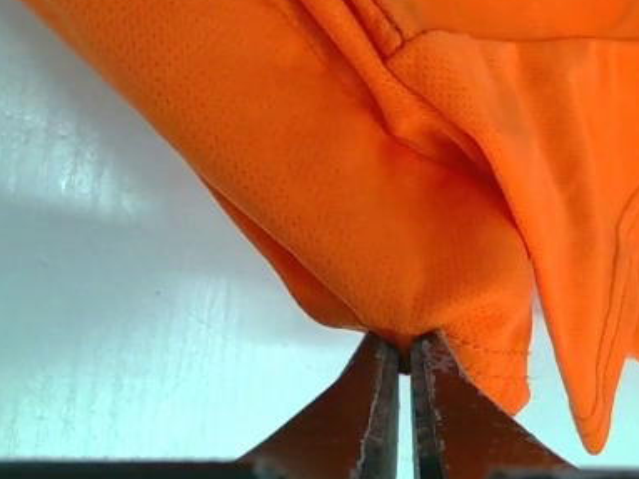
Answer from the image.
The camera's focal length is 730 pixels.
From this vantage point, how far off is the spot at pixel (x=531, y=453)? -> 0.078 meters
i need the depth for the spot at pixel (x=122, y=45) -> 0.161 meters
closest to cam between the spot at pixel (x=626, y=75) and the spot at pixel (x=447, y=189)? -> the spot at pixel (x=447, y=189)
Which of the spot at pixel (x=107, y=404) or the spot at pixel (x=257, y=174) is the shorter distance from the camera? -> the spot at pixel (x=257, y=174)
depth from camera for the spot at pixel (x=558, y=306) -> 0.209 meters
